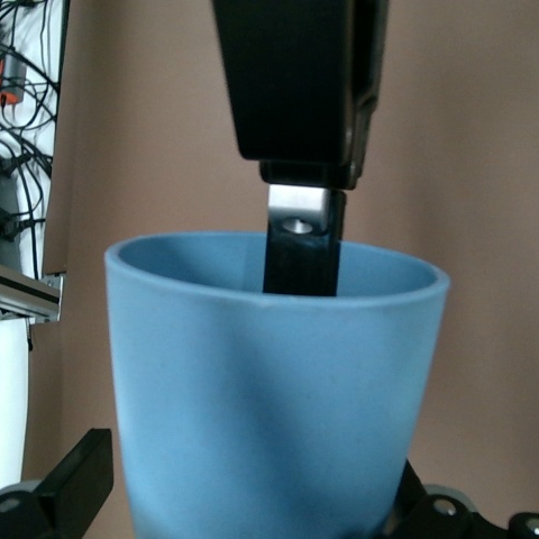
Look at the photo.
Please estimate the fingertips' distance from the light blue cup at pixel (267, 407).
The fingertips are 83 millimeters from the light blue cup at pixel (267, 407).

